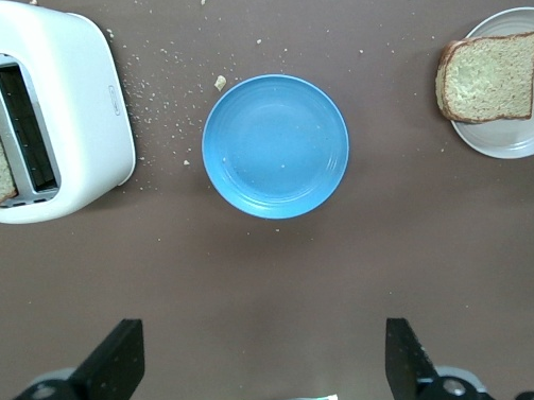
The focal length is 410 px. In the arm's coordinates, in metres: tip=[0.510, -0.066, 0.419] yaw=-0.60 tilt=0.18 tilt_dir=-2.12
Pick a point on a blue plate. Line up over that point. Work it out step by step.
Blue plate: pixel (275, 146)
Spot straight below the gripper: (281, 135)
Offset right in the picture: about -0.009 m
Offset up in the picture: about -0.016 m
Picture right, in the arm's axes = (cos(yaw), sin(yaw)) = (cos(-0.60), sin(-0.60)) = (0.825, -0.565)
Picture up, in the arm's axes = (-sin(yaw), cos(yaw)) = (0.565, 0.825)
Move = offset right * picture right + offset up * picture up = -0.009 * (0.825, -0.565) + (-0.016) * (0.565, 0.825) = (-0.016, -0.008) m
New position = tip + move = (0.510, -0.066) + (-0.016, -0.008) = (0.494, -0.074) m
Length of the move = sqrt((-0.016)^2 + (-0.008)^2) = 0.018 m
Lined up already (within 0.02 m)? 0.018 < 0.02, so yes
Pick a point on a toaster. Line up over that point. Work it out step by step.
Toaster: pixel (41, 64)
Spot straight below the gripper: (281, 135)
Offset right in the picture: about -0.225 m
Offset up in the picture: about 0.104 m
Picture right, in the arm's axes = (cos(yaw), sin(yaw)) = (cos(-0.60), sin(-0.60)) = (0.825, -0.565)
Picture up, in the arm's axes = (-sin(yaw), cos(yaw)) = (0.565, 0.825)
Move = offset right * picture right + offset up * picture up = -0.225 * (0.825, -0.565) + 0.104 * (0.565, 0.825) = (-0.127, 0.213) m
New position = tip + move = (0.510, -0.066) + (-0.127, 0.213) = (0.383, 0.147) m
Length of the move = sqrt((-0.127)^2 + 0.213^2) = 0.248 m
Lined up already (within 0.02 m)? 0.248 >= 0.02, so no
